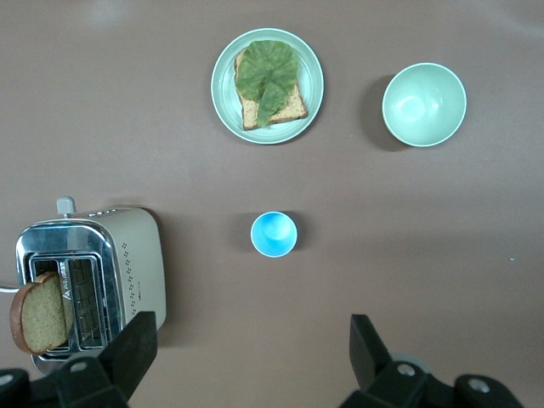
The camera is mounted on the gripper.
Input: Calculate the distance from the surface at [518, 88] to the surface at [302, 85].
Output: Roughly 382 millimetres.
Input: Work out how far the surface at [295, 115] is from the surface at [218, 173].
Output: Roughly 179 millimetres.
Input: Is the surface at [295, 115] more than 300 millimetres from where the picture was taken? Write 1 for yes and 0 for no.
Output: 1
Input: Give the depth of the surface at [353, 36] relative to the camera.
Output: Roughly 585 millimetres.
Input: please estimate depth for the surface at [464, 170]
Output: Roughly 597 millimetres.
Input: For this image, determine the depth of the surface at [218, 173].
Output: Roughly 628 millimetres.
